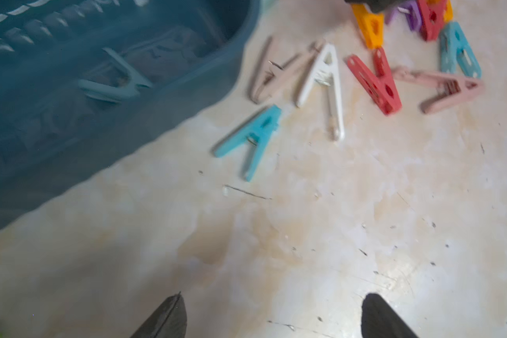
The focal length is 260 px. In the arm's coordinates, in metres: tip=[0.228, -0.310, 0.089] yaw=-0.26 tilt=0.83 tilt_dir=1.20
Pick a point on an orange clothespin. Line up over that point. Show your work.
Orange clothespin: at (371, 30)
Spot straight below the gripper: (252, 294)
Offset right in the picture ≈ 0.100 m
Offset up in the picture ≈ 0.198 m
Picture right, in the arm's axes = (cos(yaw), sin(yaw)) = (cos(-0.26), sin(-0.26)) = (0.966, -0.257)
Picture up, in the arm's axes = (-sin(yaw), cos(yaw)) = (0.257, 0.966)
Move = offset right × picture right + offset up × picture up = 0.100 × (0.966, -0.257) + 0.198 × (0.257, 0.966) = (0.147, 0.166) m
Goal = tip + move = (0.228, -0.310) + (0.147, 0.166) = (0.375, -0.144) m
Distance to move = √(0.147² + 0.166²) = 0.222 m
Already lined up (within 0.02 m)? 0.222 ≥ 0.02, so no
